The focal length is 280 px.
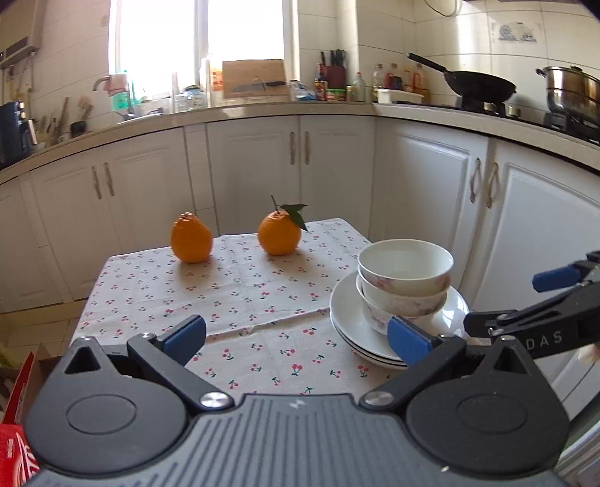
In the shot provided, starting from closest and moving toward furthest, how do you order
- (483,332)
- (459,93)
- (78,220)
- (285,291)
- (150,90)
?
1. (483,332)
2. (285,291)
3. (459,93)
4. (78,220)
5. (150,90)

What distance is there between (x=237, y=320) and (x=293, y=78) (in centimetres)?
153.7

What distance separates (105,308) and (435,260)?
49.7 centimetres

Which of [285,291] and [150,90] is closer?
[285,291]

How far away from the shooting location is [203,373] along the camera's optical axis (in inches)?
11.52

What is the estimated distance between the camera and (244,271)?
484 millimetres

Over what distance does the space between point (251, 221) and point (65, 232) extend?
0.88m

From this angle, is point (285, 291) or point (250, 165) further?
point (250, 165)

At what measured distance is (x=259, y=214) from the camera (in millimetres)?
1220

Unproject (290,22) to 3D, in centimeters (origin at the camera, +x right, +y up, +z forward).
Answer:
(-3.7, 140.1, 127.4)

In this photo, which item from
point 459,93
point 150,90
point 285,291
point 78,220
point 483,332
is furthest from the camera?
point 150,90

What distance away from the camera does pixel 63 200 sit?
2.824 feet

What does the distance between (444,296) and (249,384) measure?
23.5 cm

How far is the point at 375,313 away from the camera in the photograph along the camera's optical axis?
0.29m

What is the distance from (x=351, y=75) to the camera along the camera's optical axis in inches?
52.03

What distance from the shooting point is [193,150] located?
3.261ft

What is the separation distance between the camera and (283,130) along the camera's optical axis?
107.3cm

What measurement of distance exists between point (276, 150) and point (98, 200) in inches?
30.93

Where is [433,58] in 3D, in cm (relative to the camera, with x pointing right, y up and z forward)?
(79.8, 113.2, 119.3)

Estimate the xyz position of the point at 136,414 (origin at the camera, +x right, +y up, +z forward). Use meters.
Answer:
(-0.035, -0.035, 0.045)

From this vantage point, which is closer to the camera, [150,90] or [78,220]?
[78,220]

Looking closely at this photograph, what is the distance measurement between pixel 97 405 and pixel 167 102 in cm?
158.8

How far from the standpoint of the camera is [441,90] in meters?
1.22
